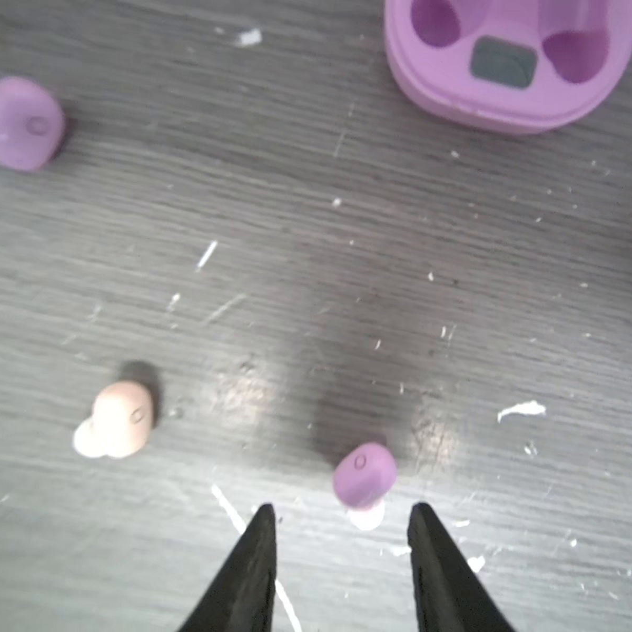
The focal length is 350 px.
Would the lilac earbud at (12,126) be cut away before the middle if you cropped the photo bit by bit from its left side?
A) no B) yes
B
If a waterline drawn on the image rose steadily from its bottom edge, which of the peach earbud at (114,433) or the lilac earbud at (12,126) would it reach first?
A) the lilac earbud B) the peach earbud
B
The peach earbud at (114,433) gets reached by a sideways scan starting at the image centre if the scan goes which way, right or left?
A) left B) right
A
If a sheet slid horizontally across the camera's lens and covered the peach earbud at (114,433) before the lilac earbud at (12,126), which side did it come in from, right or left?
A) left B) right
B
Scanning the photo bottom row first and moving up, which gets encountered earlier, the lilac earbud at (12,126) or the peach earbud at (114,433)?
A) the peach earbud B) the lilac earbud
A
